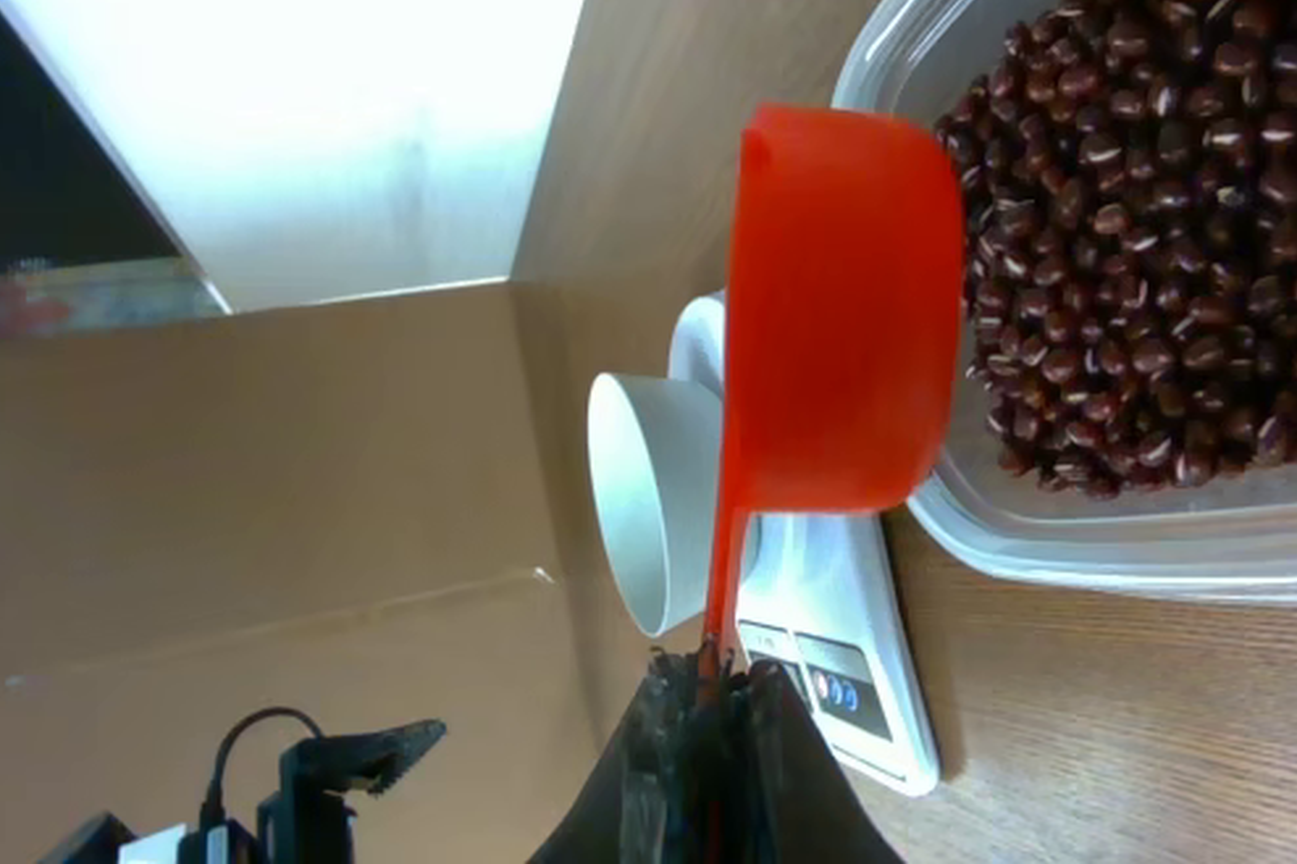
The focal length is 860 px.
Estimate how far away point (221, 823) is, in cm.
41.0
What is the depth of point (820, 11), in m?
0.339
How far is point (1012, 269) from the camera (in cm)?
17.6
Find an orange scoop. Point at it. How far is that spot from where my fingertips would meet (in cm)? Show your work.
Where the fingertips would meet: pixel (731, 702), depth ≈ 9.5 cm
Orange scoop: pixel (849, 203), depth ≈ 10.0 cm
Forward = object depth − fingertip depth = 10.0 − 9.5 = 0.5 cm
Right of the fingertips ≈ 1.4 cm
Down from the fingertips ≈ -5.7 cm
Straight-line distance = √(forward² + right² + down²) = √(0.5² + 1.4² + (-5.7)²) = 5.9 cm
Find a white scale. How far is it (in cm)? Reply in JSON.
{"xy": [820, 618], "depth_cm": 36.3}
